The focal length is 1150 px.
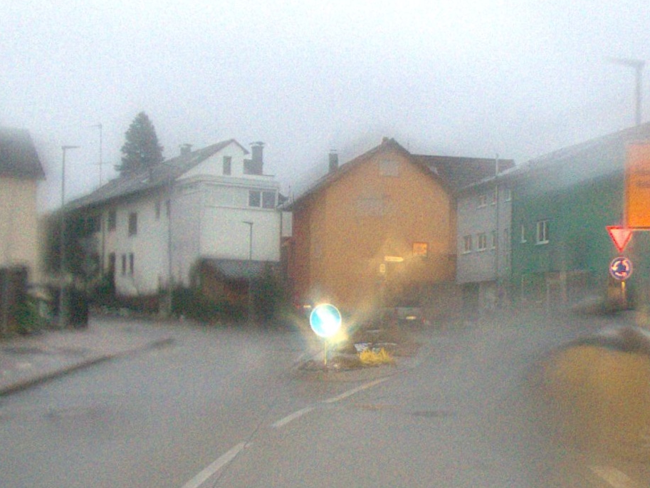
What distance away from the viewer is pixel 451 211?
254 feet

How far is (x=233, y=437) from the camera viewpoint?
41.3ft

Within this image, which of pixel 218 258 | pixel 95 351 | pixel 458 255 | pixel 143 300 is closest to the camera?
pixel 95 351

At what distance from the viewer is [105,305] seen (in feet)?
235

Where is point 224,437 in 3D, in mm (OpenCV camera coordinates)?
(-1111, 2048, 12728)

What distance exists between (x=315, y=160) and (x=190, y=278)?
40745mm

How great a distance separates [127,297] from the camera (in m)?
69.8

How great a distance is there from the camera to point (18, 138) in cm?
4259

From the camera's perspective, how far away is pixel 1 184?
130 ft

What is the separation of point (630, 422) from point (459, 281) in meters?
60.6

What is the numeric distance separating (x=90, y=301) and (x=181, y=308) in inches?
462

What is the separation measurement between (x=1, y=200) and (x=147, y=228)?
28.3 meters

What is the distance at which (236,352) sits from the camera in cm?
2166

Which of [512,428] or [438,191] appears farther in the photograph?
[438,191]

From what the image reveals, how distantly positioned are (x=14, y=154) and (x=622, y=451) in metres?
33.3

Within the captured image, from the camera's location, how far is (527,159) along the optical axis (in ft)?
52.7

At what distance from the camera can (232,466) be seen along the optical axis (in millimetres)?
10356

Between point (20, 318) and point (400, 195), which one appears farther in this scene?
point (400, 195)

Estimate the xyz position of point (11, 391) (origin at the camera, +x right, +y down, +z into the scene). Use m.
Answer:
(-4.80, 2.15, 17.78)

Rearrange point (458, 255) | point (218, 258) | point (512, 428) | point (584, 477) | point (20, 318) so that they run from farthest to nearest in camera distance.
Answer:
point (458, 255)
point (218, 258)
point (20, 318)
point (512, 428)
point (584, 477)

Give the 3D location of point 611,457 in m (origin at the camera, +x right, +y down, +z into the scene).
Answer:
(2.91, 2.07, 11.51)

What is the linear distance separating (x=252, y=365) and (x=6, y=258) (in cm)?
2017

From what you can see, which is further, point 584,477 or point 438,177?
point 438,177
